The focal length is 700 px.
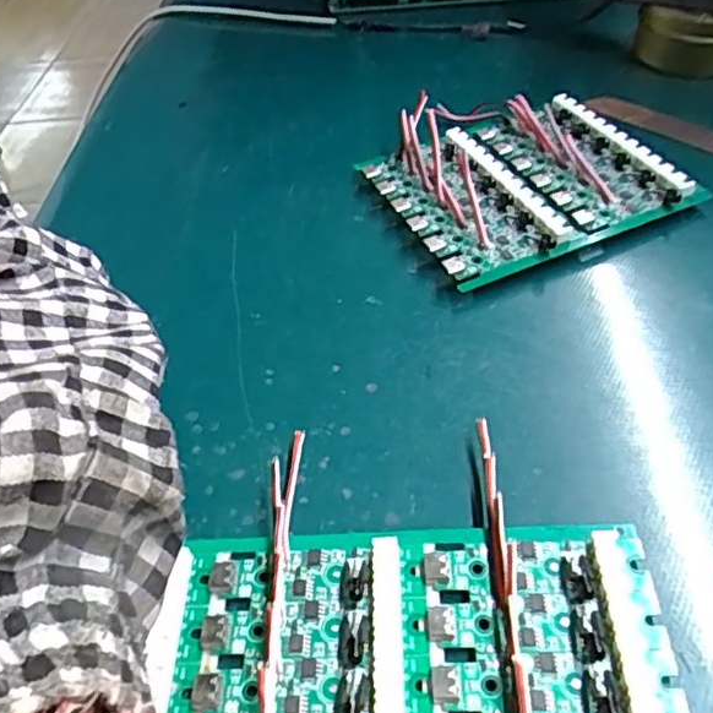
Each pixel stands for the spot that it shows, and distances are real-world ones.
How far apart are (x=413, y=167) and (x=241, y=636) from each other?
0.23 m

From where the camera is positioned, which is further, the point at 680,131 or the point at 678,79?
the point at 678,79

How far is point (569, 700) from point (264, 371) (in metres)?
0.15

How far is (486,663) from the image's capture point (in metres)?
0.19

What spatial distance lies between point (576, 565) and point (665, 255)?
0.15m

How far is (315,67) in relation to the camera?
0.47m

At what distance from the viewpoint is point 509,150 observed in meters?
0.33

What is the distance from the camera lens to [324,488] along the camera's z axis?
232 mm

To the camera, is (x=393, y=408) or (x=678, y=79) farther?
(x=678, y=79)

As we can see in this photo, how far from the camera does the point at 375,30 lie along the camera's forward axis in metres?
0.46

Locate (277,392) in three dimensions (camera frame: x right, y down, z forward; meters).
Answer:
(-0.029, 0.014, 0.261)

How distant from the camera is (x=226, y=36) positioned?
1.617 ft

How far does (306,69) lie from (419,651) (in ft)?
1.30

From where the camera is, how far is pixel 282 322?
11.31 inches

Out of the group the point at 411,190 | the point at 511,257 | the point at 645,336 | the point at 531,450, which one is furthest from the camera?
the point at 411,190

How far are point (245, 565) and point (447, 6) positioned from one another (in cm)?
39.2

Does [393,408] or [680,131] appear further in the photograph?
[680,131]

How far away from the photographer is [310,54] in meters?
0.47

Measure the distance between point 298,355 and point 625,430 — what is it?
0.401 feet

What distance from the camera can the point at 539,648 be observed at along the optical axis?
187 millimetres

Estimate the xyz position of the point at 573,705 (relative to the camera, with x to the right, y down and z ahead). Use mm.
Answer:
(55, 89, 177)

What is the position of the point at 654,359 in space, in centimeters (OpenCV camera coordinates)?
(10.8, 0.1, 25.3)

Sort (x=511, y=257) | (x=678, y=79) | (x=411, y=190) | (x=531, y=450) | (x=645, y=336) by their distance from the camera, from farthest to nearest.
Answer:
(x=678, y=79) > (x=411, y=190) > (x=511, y=257) > (x=645, y=336) > (x=531, y=450)
